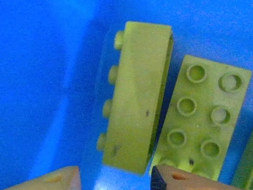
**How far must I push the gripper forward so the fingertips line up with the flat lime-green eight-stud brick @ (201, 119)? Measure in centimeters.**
2.7

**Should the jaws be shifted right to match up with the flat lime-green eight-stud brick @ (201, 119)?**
yes

